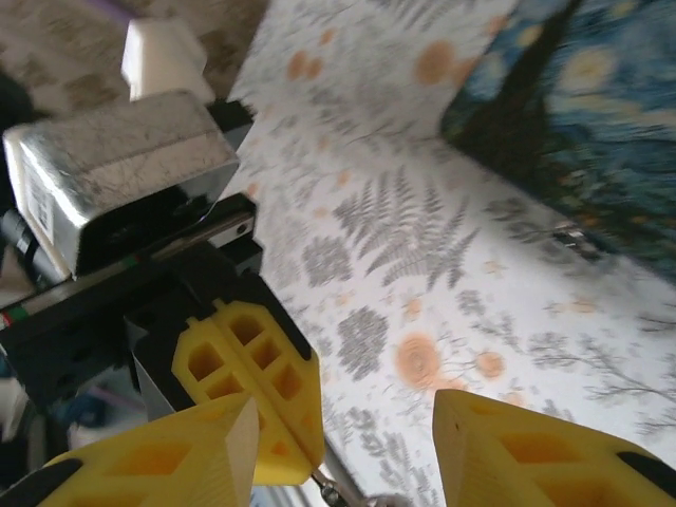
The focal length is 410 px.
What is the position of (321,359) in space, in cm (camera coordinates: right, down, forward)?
(-1.8, 10.0, 38.8)

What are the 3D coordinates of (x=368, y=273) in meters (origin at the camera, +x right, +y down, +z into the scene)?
(0.024, 0.018, 0.367)

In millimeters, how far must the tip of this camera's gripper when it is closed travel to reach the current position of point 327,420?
299

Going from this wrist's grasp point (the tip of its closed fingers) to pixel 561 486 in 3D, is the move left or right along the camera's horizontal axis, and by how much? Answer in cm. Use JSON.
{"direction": "right", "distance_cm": 3.0}

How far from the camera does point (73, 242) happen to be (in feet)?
0.301

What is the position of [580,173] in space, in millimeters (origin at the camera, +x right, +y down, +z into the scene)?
(107, -36, 183)

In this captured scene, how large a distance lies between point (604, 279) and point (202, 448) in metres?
0.244

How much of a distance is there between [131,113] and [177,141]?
1.1 cm

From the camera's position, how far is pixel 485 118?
0.221 meters

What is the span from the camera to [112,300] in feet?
0.418

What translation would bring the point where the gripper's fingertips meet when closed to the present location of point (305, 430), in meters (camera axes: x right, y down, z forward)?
(-0.013, 0.024, 0.046)

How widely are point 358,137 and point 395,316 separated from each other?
18.1 centimetres

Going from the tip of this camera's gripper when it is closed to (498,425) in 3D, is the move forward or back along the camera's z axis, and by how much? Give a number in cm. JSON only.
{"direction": "back", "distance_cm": 2.1}

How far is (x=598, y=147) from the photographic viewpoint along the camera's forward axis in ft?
0.588

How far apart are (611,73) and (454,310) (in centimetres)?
17.4

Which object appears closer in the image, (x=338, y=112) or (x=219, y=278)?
(x=219, y=278)

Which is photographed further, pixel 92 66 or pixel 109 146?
pixel 92 66

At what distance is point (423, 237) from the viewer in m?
0.332

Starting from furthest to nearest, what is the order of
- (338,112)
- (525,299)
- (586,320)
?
(338,112), (525,299), (586,320)

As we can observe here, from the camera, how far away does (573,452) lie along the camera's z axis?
6.5cm

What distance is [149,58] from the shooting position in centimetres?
10.7

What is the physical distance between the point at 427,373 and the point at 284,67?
1.385 feet

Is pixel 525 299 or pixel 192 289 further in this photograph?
pixel 525 299

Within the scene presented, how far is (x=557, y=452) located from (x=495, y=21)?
1.111 ft

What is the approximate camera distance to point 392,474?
1.027 ft

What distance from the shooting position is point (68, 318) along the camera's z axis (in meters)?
0.120

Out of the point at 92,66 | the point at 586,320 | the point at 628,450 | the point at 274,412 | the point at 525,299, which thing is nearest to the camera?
the point at 628,450
